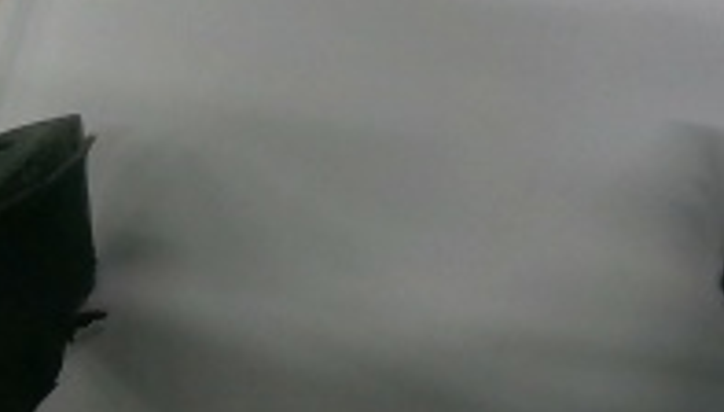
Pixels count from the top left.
distance the surface at (347, 171) and the surface at (626, 75)
[inches] Answer in JSON.
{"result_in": 1.7}

Need depth of the surface at (82, 27) from the camera. [inches] Answer in JSON.
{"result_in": 4.4}

Checking: how far is the surface at (398, 1) from my camera right now, in inches? Answer in JSON.
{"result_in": 4.5}

At what distance from the camera does the surface at (626, 75) appear, in inches? Answer in JSON.
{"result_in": 4.5}

Estimate the camera's range to the surface at (461, 174). [inches] Answer in JSON.
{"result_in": 4.2}

